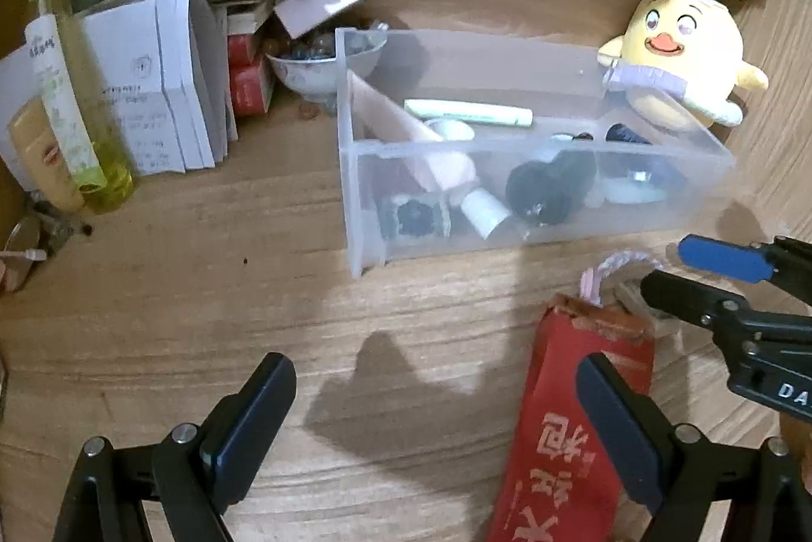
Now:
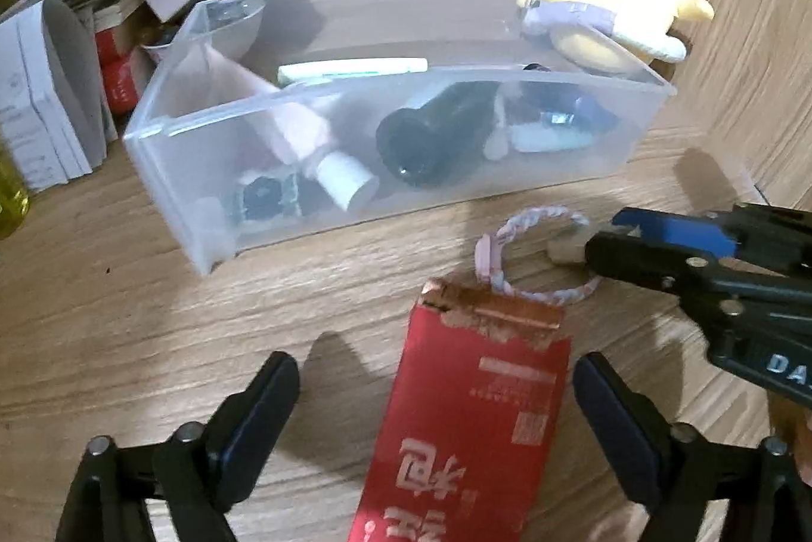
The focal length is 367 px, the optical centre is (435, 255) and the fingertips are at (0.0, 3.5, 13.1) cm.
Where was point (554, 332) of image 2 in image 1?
[644, 335]
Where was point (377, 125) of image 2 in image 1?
[508, 170]
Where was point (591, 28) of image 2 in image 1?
[664, 93]
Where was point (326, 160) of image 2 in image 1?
[472, 194]
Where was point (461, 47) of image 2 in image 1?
[554, 100]
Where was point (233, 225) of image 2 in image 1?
[387, 238]
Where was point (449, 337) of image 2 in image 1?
[577, 336]
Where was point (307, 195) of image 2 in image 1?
[455, 221]
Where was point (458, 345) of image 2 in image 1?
[583, 342]
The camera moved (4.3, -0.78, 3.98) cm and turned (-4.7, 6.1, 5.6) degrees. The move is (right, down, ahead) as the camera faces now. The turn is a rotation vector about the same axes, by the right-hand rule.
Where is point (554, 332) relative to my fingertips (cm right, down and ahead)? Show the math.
Match in image 1: (644, 335)
Lens distortion: too large to triangulate
Depth by eye ~ 11.6 cm
Right of the camera ~ 4.0 cm
Down from the camera ~ 2.5 cm
From the fingertips = (right, down, depth) - fingertips = (4.0, 2.5, 11.6) - (0.0, 3.5, 13.1) = (4.0, -1.0, -1.5) cm
Between the fingers? maybe
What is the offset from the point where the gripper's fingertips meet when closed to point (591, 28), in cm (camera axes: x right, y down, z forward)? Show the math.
Match in image 1: (664, 93)
Lens distortion: too large to triangulate
Depth by eye ~ 20.4 cm
Right of the camera ~ 10.9 cm
Down from the camera ~ -15.9 cm
From the fingertips = (right, down, depth) - fingertips = (10.9, -15.9, 20.4) - (0.0, 3.5, 13.1) = (10.9, -19.4, 7.3) cm
Between the fingers? no
